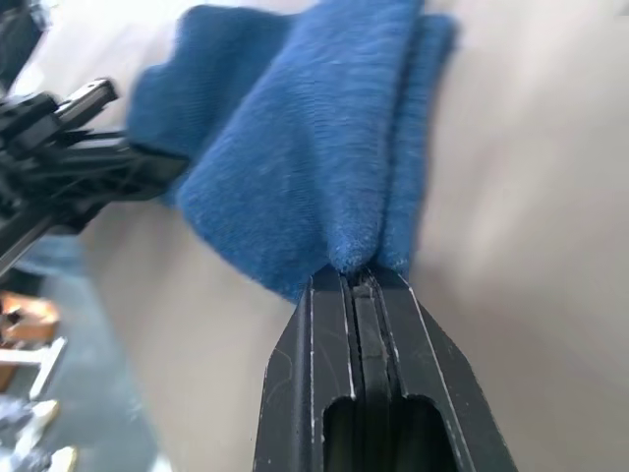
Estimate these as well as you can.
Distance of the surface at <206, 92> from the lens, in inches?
Its depth is about 6 inches.
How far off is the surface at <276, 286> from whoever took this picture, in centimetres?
Estimated at 11 centimetres.
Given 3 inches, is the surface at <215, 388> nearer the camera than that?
no
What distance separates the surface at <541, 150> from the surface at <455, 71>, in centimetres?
I get 3 centimetres.
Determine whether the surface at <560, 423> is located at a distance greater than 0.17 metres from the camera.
no
